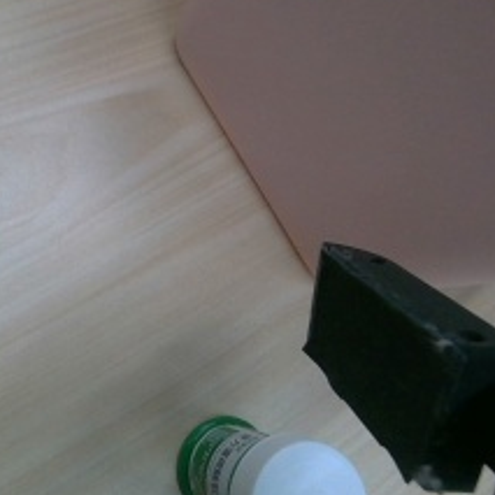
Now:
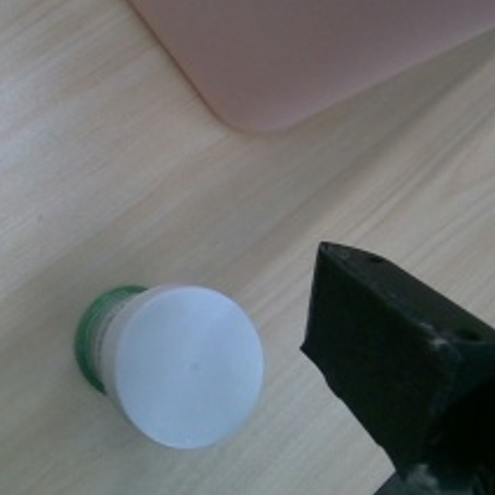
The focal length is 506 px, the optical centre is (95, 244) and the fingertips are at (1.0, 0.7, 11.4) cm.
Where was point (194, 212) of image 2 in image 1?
[285, 355]
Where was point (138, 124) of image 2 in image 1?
[245, 273]
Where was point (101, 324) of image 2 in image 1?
[212, 455]
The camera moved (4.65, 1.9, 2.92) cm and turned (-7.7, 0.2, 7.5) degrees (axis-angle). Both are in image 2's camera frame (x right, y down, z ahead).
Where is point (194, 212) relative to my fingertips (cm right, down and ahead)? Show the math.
Match in image 1: (285, 355)
Lens distortion: small
Corrected for the turn = (285, 355) rotated by (7.7, -0.2, -7.5) degrees = (288, 260)
Parallax in x = 288 - 194 = 94 px
Pixels from centre = 288 - 95 = 193 px
Depth = (focal length · move right - pixels from centre · move ahead) / parallax = (506 · 4.65 - 193 · 2.92) / 94 = (2352.9 - 563.56) / 94 = 1789.34 / 94 = 19.0 cm
Right of the camera = (x - centre x) · depth / focal length = (194 - 95) · 19.0 / 506 = 3.7 cm
Down from the camera = (y - centre y) · depth / focal length = (212 - 244) · 19.0 / 506 = -1.2 cm
From the fingertips = (right, down, depth) - fingertips = (3.7, -1.2, 19.0) - (1.0, 0.7, 11.4) = (2.7, -1.9, 7.6) cm
Between the fingers? no
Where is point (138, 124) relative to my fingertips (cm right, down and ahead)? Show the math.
Match in image 1: (245, 273)
Lens distortion: small
Corrected for the turn = (245, 273) rotated by (7.7, -0.2, -7.5) degrees = (242, 185)
Parallax in x = 242 - 138 = 104 px
Pixels from centre = 242 - 95 = 147 px
Depth = (focal length · move right - pixels from centre · move ahead) / parallax = (506 · 4.65 - 147 · 2.92) / 104 = (2352.9 - 429.24) / 104 = 1923.66 / 104 = 18.5 cm
Right of the camera = (x - centre x) · depth / focal length = (138 - 95) · 18.5 / 506 = 1.6 cm
Down from the camera = (y - centre y) · depth / focal length = (124 - 244) · 18.5 / 506 = -4.4 cm
From the fingertips = (right, down, depth) - fingertips = (1.6, -4.4, 18.5) - (1.0, 0.7, 11.4) = (0.6, -5.1, 7.1) cm
Between the fingers? no
